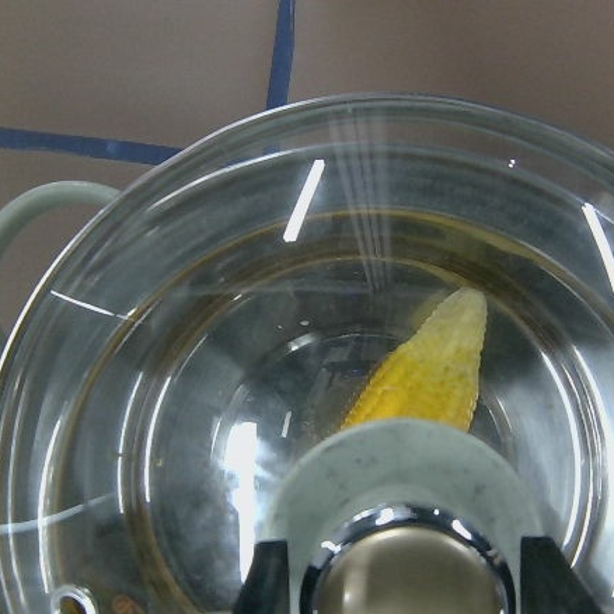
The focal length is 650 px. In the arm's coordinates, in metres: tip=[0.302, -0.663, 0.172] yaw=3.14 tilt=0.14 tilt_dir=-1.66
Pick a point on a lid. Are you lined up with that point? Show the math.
Lid: pixel (216, 325)
Going straight down, the gripper lands at: (404, 575)
Offset right in the image ≈ -0.061 m
Offset up in the image ≈ 0.067 m
Image right, in the arm's axes = (cos(yaw), sin(yaw)) = (cos(3.14), sin(3.14)) = (-1.000, 0.002)
Image up, in the arm's axes = (-sin(yaw), cos(yaw)) = (-0.002, -1.000)
Move = offset right × image right + offset up × image up = -0.061 × (-1.000, 0.002) + 0.067 × (-0.002, -1.000) = (0.061, -0.067) m
New position = tip + move = (0.302, -0.663) + (0.061, -0.067) = (0.363, -0.730) m
Length of the move = √(0.061² + (-0.067)²) = 0.091 m
Lined up (within 0.02 m)? 0.091 ≥ 0.02, so no
